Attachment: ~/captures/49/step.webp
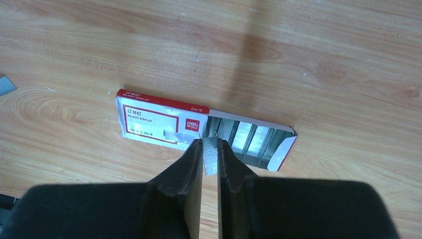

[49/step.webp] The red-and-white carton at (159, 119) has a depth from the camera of 6.2 inches.
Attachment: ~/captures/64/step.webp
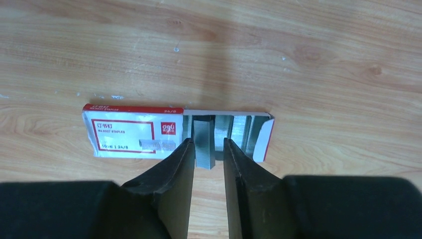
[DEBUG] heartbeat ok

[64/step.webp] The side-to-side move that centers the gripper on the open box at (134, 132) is 1.8 inches to the left.
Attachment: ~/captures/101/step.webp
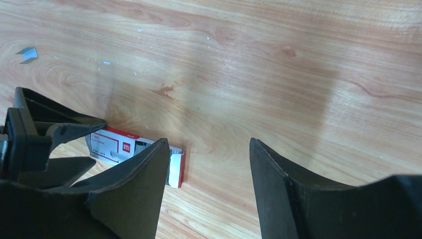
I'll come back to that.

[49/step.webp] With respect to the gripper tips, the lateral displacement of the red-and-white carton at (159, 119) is 1.2 inches to the left.
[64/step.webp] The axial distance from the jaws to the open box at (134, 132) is 0.2 inches.
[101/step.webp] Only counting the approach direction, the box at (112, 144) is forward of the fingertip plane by 1.6 inches.
